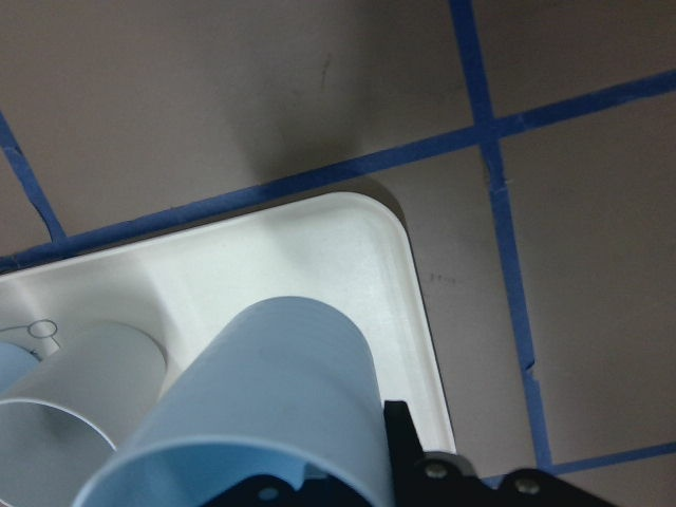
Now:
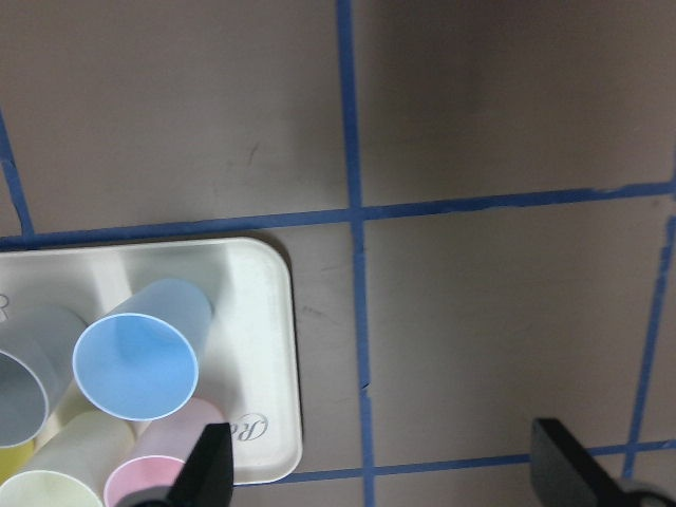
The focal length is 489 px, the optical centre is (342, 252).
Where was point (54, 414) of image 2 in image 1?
hidden
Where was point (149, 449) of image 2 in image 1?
hidden
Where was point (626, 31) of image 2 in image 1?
out of view
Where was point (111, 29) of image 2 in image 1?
out of view
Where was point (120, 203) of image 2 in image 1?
[164, 175]
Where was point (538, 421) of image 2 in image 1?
on the gripper
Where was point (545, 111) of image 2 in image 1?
out of view
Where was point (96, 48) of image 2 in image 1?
out of view
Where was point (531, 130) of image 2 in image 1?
out of view
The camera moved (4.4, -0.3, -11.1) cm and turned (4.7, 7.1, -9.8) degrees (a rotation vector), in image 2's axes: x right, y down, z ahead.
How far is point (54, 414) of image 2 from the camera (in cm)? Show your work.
In image 1: hidden, so can't triangulate
Depth by eye ≈ 41.7 cm
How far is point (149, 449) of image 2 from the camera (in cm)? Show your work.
In image 1: hidden, so can't triangulate
Depth by eye ≈ 36.4 cm
